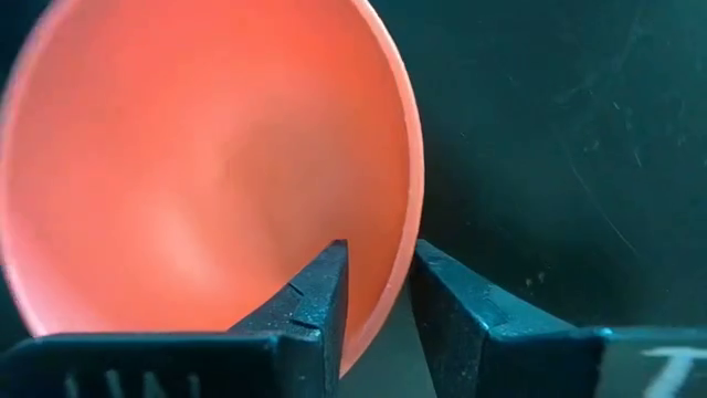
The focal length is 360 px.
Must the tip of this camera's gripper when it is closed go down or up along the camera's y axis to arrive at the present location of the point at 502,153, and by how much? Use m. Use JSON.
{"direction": "up", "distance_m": 0.037}

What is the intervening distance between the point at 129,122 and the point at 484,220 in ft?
0.52

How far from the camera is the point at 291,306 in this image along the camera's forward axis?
6.6 cm

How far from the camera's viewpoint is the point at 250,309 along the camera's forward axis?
155 millimetres

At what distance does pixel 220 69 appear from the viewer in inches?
6.29

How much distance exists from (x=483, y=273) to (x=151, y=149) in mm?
154

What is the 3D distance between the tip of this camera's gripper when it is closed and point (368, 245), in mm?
27

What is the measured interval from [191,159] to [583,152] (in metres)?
0.17

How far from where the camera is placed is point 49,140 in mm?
137

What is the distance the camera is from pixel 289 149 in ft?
0.54

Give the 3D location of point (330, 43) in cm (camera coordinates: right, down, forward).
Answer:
(-0.8, -5.6, 13.2)

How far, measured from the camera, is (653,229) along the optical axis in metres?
0.13

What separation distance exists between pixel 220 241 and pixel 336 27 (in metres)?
0.10

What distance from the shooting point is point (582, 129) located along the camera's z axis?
0.451ft

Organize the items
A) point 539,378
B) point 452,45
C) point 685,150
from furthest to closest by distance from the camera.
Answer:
point 452,45
point 685,150
point 539,378

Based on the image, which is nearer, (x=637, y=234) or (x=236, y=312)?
(x=637, y=234)

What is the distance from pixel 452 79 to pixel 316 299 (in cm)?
12.3

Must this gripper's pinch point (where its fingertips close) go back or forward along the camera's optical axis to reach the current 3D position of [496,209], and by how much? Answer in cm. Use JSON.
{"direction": "forward", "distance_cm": 3.7}

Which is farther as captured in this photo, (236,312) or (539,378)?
(236,312)

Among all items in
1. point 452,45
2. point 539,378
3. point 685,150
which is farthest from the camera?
point 452,45

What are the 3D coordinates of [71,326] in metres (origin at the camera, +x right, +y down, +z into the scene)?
(-0.099, 0.045, 0.126)

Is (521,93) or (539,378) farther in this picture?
(521,93)

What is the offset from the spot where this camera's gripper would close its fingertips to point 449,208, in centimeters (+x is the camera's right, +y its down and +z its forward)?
(3.0, -1.4, 4.3)

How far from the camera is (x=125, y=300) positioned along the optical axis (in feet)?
0.47

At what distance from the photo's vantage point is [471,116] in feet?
0.50

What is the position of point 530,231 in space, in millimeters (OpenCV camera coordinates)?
(70, 13, 141)

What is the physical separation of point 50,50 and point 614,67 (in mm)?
207
